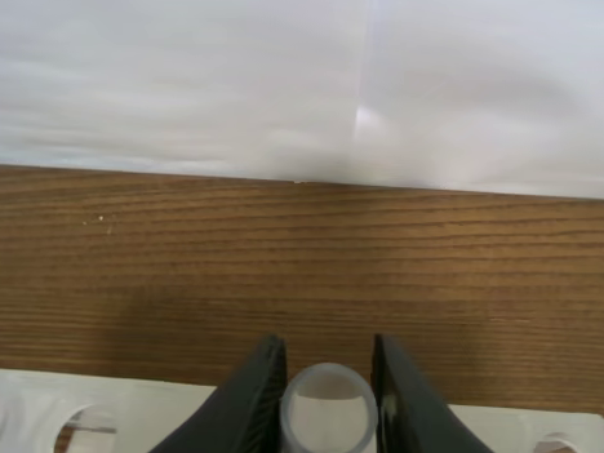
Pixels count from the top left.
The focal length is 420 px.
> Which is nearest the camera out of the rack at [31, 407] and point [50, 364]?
Should be the rack at [31, 407].
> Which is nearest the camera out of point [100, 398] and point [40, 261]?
Should be point [100, 398].
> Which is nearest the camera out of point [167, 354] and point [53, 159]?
Should be point [167, 354].
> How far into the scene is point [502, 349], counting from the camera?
Roughly 20.9cm from the viewpoint.
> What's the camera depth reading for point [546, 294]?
Somewhere near 22.6cm.
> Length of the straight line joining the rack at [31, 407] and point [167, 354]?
Estimated: 10.0cm.
